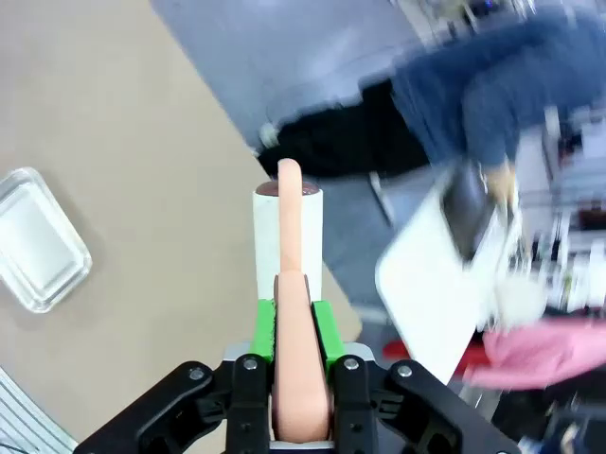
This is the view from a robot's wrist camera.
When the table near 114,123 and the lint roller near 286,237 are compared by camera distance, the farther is the table.
